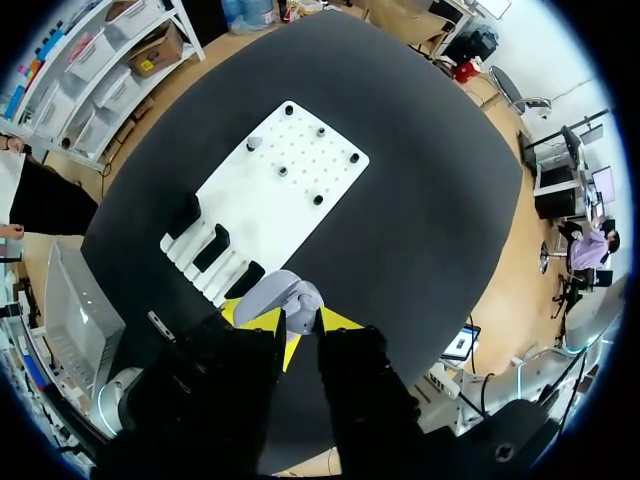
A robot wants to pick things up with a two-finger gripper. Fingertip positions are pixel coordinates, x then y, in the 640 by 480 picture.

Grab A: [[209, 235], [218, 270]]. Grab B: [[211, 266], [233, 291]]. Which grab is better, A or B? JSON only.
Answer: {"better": "A", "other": "finger_hits_object"}

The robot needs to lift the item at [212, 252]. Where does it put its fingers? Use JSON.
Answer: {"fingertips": [[205, 237], [228, 260]]}

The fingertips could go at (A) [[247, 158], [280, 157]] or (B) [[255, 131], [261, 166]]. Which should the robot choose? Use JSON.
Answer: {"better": "B", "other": "slips"}

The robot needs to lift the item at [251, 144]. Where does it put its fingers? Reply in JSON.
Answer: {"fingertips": [[241, 149], [273, 147]]}

